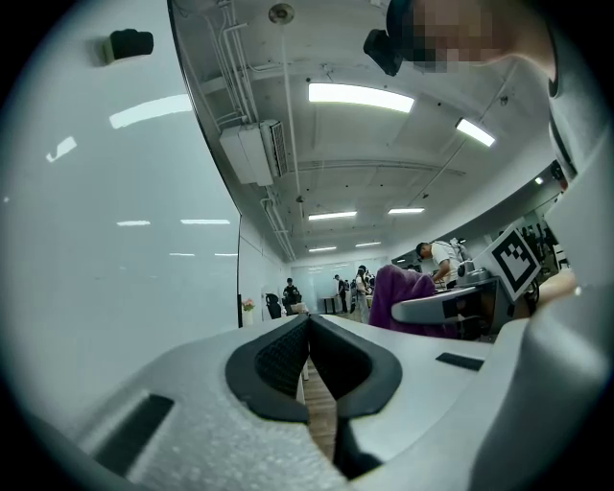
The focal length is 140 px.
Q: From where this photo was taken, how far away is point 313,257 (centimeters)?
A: 548.8 centimeters
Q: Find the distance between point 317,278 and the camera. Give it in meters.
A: 5.281 meters
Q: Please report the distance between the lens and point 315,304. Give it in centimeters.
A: 500.4 centimeters
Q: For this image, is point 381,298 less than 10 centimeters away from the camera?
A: no
